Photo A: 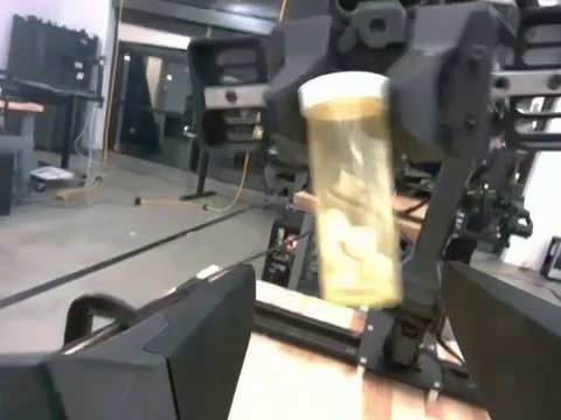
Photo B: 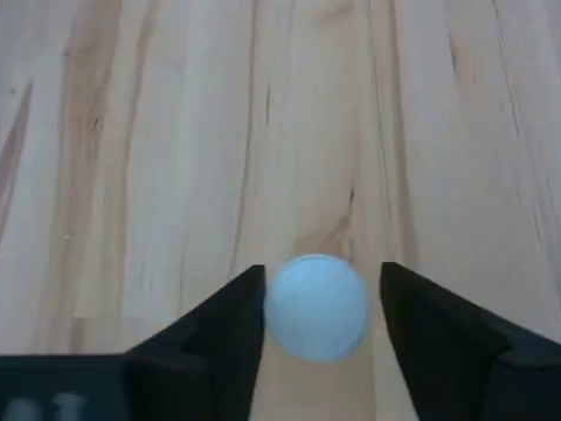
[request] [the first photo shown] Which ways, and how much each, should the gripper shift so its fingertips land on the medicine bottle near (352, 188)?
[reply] 0.0 in right, 1.0 in up and 0.1 in forward.
